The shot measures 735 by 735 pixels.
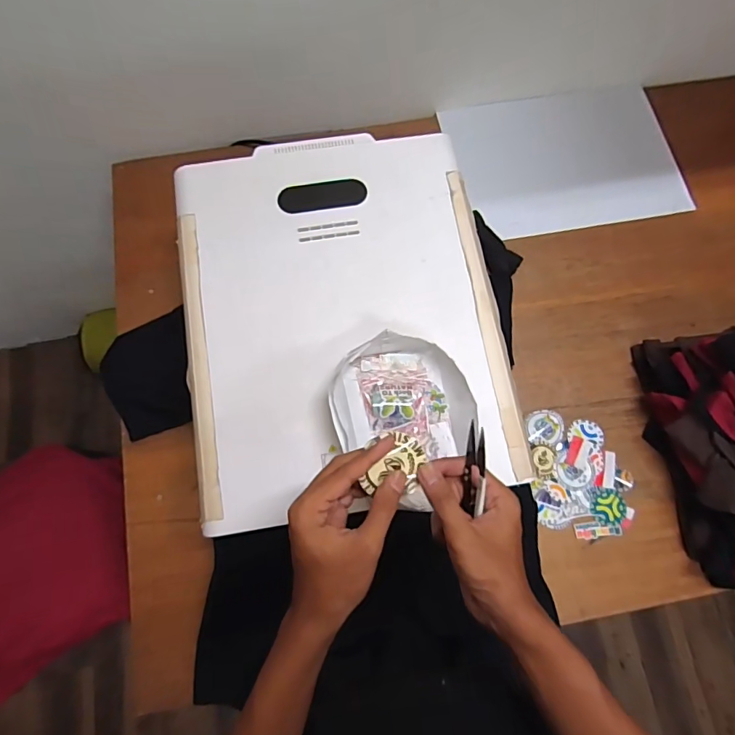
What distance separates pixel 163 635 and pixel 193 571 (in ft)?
0.292

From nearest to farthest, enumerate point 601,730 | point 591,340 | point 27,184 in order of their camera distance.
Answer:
point 601,730
point 591,340
point 27,184

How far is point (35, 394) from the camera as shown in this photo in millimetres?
1546

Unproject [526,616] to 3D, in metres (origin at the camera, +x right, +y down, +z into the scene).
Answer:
(0.123, 0.192, 0.358)

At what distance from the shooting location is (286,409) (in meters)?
0.580

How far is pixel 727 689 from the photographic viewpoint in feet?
4.427

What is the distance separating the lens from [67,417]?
155.9cm

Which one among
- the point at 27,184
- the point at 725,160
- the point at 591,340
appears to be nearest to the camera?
the point at 591,340

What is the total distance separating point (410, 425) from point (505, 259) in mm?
380

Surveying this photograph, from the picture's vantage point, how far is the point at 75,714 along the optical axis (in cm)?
128.0

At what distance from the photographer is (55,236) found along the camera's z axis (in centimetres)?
157.9

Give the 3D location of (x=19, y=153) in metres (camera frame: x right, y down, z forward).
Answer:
(-1.112, -0.682, 1.474)

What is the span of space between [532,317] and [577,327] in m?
0.077

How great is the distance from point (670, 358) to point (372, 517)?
57.5 cm

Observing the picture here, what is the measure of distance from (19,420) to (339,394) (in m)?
1.485

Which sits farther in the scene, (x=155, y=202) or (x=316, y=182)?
(x=155, y=202)

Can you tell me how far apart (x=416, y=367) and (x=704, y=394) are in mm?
421

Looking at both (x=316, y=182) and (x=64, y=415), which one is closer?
(x=316, y=182)

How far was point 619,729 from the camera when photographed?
340 mm

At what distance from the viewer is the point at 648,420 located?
0.752m

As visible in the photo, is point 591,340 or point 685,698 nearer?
point 591,340

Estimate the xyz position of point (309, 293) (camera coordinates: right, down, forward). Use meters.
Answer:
(-0.078, -0.098, 0.622)

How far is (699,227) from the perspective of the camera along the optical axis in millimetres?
872
